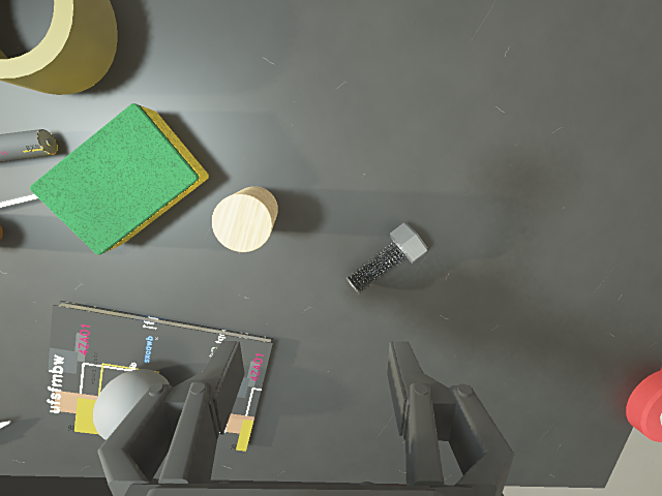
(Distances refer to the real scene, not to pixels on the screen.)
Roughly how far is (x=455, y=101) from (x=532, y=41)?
0.254 ft

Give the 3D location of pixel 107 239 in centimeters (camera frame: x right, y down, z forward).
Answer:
(-16.6, -0.7, 23.5)

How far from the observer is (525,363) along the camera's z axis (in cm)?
34.8

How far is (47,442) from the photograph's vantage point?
1.016ft

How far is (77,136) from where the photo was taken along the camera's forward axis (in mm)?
245

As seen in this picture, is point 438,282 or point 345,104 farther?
point 438,282

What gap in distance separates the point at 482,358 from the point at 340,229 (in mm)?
211

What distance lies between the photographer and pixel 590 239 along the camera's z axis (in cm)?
31.7

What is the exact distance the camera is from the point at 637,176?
30.5 cm

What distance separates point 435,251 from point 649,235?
0.740 feet

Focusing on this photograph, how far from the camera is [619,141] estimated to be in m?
0.294

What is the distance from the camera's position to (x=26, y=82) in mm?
201

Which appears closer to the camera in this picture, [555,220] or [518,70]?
[518,70]

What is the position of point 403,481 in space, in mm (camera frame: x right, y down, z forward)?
(86, 274, 373)

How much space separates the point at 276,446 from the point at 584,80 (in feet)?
1.510

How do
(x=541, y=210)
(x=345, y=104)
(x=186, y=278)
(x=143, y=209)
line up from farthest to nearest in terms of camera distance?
(x=541, y=210), (x=186, y=278), (x=345, y=104), (x=143, y=209)

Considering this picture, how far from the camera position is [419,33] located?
9.94 inches
